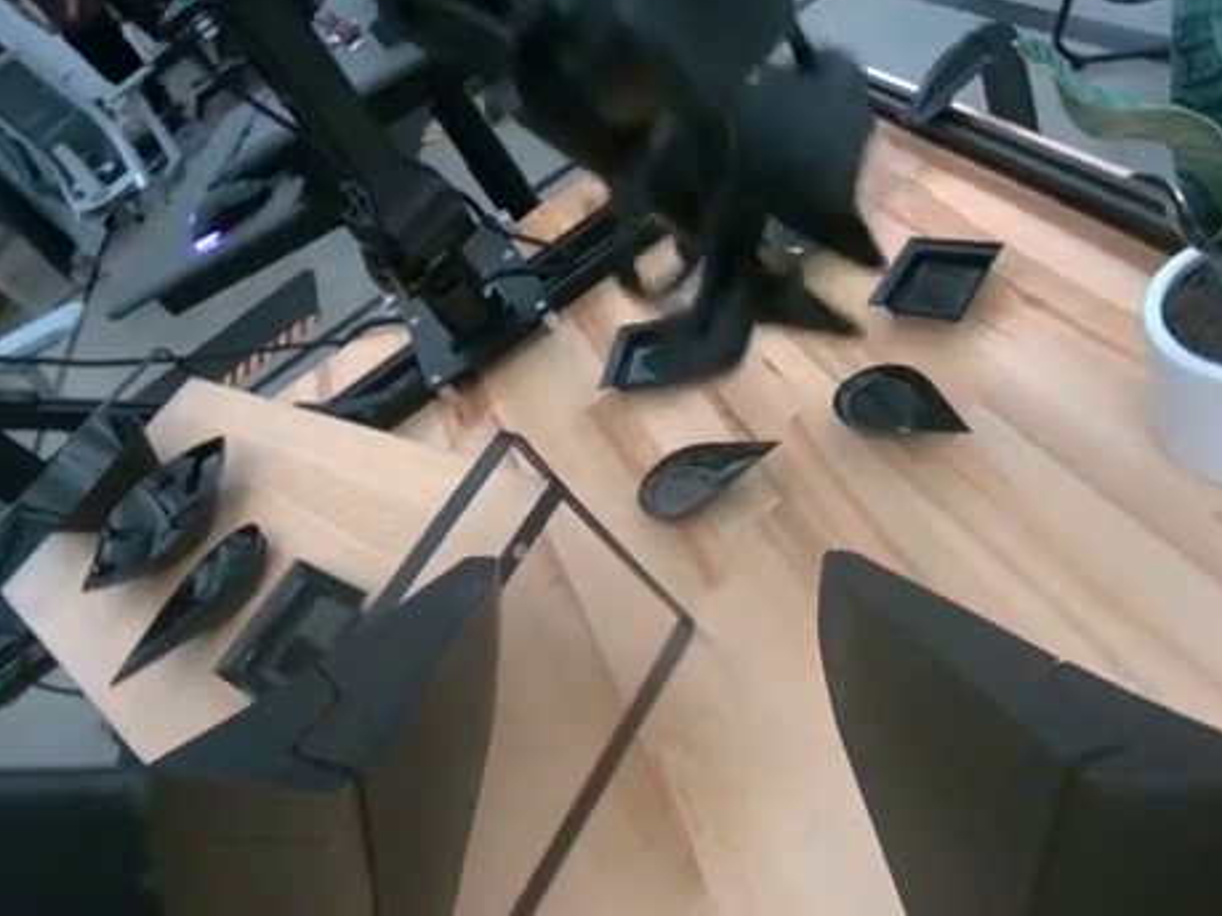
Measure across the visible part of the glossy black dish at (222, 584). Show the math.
True size ≈ 9.7 cm
Edge pixels: (122, 681), (265, 538)
Size in the image = √((265 - 122)² + (681 - 538)²) = 202 px
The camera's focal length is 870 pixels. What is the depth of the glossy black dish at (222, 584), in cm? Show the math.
Distance from the camera = focal length · true size / size in the image = 870 · 9.7 / 202 = 41.8 cm
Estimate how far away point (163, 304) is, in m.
1.148
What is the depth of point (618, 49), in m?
0.296
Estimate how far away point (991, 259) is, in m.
0.518
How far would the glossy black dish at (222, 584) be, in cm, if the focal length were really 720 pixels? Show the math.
Distance from the camera = focal length · true size / size in the image = 720 · 9.7 / 202 = 34.6 cm
